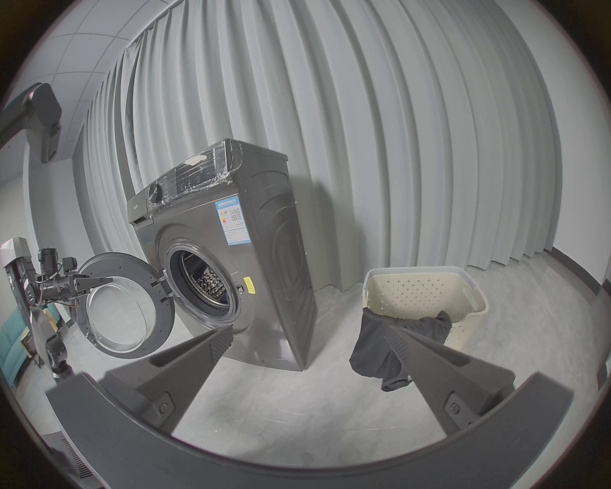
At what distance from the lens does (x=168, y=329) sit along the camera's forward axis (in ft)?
1.734

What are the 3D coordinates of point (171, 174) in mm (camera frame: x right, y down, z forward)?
(-363, -188, 350)

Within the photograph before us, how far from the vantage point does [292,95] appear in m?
0.697

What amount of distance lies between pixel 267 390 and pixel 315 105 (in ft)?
4.205

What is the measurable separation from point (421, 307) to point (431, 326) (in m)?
0.313

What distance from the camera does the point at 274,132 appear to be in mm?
744

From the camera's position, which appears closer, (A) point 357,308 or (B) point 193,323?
(B) point 193,323

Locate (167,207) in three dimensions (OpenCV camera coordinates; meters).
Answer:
(-0.397, -0.105, 0.385)

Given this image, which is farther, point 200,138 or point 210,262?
point 200,138

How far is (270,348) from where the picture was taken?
1.772 feet

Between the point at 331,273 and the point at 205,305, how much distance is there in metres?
0.749

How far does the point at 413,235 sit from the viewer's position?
2.640 feet

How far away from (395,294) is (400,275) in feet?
0.310

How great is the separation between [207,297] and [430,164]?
1260 mm

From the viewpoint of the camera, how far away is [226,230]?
374 mm

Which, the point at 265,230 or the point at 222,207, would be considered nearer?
the point at 222,207

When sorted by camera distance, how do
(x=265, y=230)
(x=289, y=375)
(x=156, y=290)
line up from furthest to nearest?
(x=289, y=375), (x=156, y=290), (x=265, y=230)

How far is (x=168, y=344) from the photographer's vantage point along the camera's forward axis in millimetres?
759

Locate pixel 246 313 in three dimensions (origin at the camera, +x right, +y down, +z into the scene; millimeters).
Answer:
(-192, 225, 493)

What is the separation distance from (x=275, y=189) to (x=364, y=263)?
0.743 metres

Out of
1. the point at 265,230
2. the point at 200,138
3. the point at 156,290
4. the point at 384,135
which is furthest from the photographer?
the point at 200,138

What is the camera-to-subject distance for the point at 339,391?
1.605ft

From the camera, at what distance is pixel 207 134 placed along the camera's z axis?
0.823m
